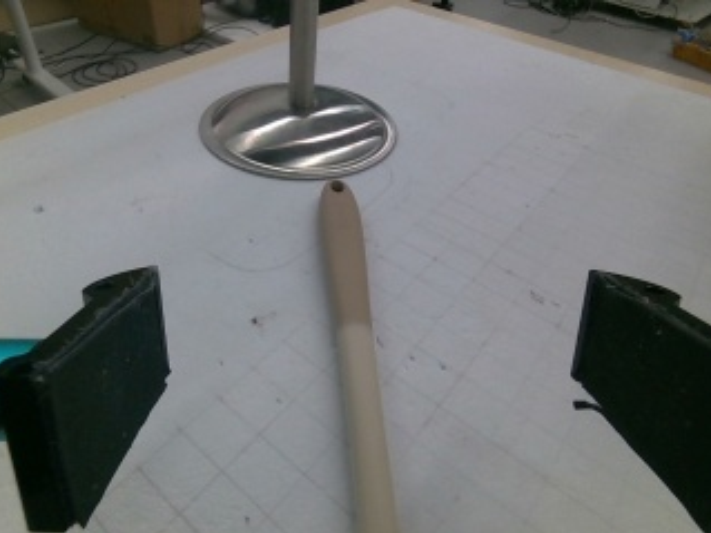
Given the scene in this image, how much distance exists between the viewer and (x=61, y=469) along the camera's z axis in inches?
2.43

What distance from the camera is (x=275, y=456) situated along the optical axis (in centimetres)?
18.3

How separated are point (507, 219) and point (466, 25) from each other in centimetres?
39.2

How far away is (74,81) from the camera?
1752 mm

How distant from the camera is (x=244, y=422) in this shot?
0.628 feet

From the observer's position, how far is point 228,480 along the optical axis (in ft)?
0.572

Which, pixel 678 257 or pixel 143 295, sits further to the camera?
pixel 678 257

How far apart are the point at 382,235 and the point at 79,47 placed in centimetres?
226.7

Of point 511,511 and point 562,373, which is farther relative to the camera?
point 562,373

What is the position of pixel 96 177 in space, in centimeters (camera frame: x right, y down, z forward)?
(-16.6, -5.7, 29.9)

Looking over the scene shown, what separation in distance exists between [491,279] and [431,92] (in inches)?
9.31

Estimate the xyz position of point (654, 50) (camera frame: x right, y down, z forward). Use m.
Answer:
(1.564, -1.136, 2.642)

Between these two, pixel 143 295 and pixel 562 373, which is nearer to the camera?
pixel 143 295

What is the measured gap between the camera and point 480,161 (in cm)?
35.8

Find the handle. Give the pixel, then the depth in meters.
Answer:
[353,335], 0.209 meters

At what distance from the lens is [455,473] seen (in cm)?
18.7

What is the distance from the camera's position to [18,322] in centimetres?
21.3

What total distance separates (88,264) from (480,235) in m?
0.221
